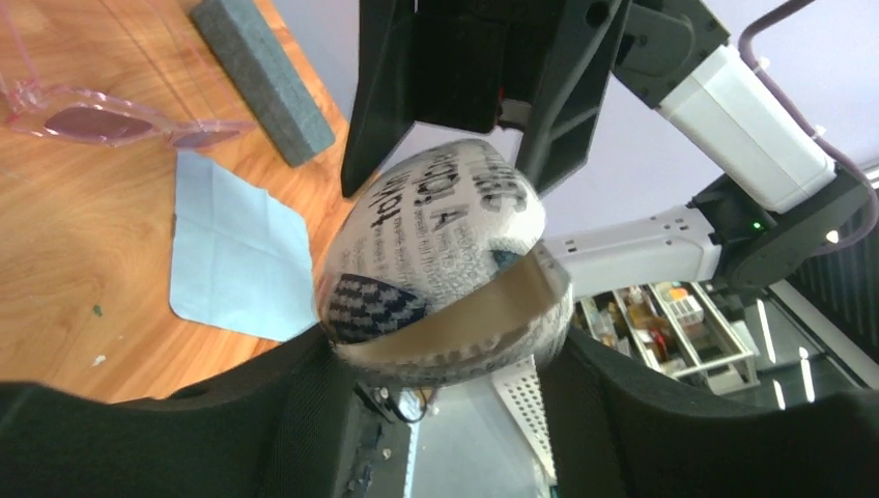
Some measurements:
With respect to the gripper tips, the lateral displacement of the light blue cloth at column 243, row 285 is 149 millimetres to the left.
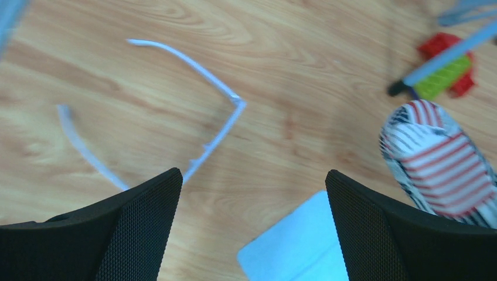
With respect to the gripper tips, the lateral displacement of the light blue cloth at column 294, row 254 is 51 millimetres to the right.
